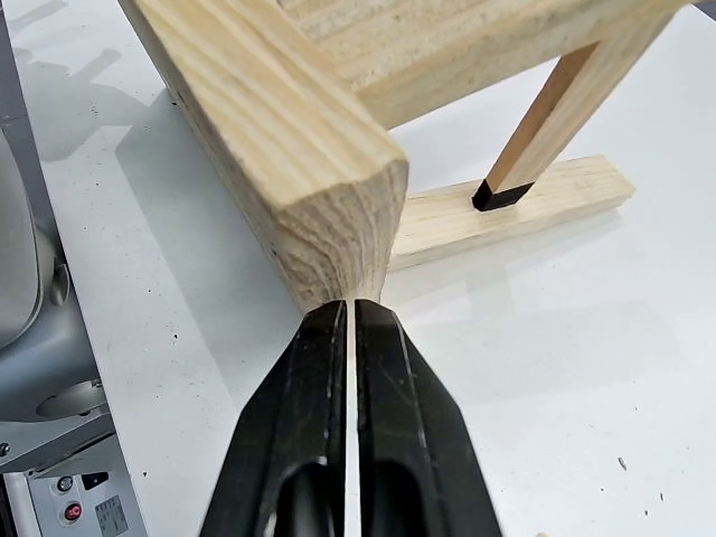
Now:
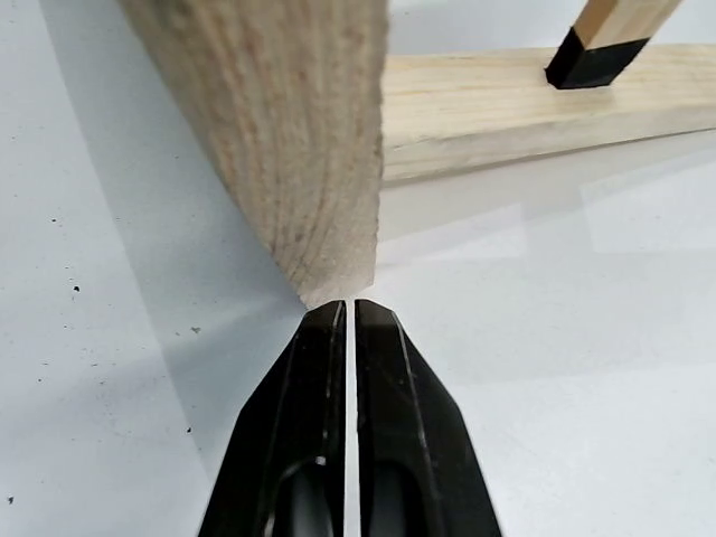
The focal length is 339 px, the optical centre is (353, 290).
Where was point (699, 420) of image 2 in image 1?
[603, 400]
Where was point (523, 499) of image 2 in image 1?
[485, 456]
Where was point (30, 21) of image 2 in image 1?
[120, 143]
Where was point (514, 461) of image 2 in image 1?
[478, 432]
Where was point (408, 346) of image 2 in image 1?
on the gripper
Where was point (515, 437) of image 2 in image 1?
[478, 417]
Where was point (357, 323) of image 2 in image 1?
on the gripper
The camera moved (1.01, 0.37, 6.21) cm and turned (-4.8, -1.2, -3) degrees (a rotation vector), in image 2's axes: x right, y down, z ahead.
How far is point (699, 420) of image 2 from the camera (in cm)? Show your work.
Match in image 1: (603, 400)
Lens distortion: small
Without the rotation = (603, 400) rotated by (4.8, 1.2, 3) degrees = (602, 384)
Shift in x = 602 − 699 = -97 px
Pixels from centre = 602 − 353 = 249 px
Depth = (focal length × move right − pixels from centre × move ahead) / shift = (339 × 1.01 − 249 × 6.21) / (-97) = (342.39 − 1546.29) / (-97) = -1203.9 / (-97) = 12.4 cm
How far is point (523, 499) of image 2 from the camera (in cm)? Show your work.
Match in image 1: (485, 456)
Lens distortion: small
Without the rotation = (485, 456) rotated by (4.8, 1.2, 3) degrees = (480, 430)
Shift in y = 430 − 499 = -69 px
Pixels from centre = 430 − 290 = 140 px
Depth = (focal length × move down − pixels from centre × move ahead) / shift = (339 × 0.37 − 140 × 6.21) / (-69) = (125.43 − 869.4) / (-69) = -743.97 / (-69) = 10.8 cm
